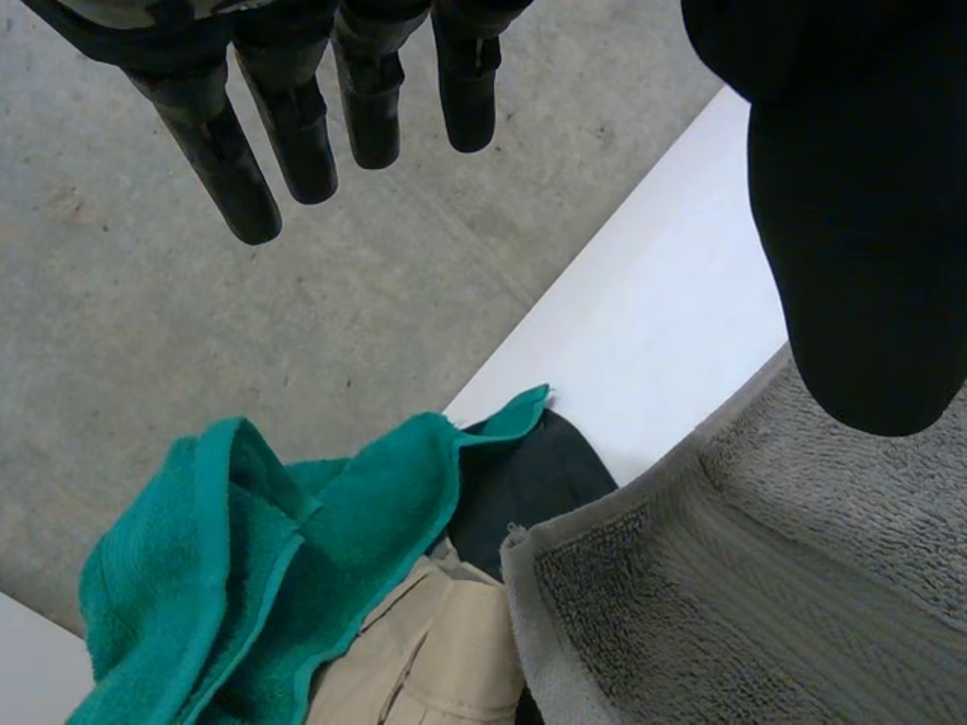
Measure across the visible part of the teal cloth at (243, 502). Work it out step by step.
Physical size ≈ 14.4 cm
Edge pixels: (172, 447), (374, 605)
Size in pixels = √((374 - 172)² + (605 - 447)²) = 256 px
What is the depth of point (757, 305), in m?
0.333
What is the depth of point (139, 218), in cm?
57.3
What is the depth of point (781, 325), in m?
0.305
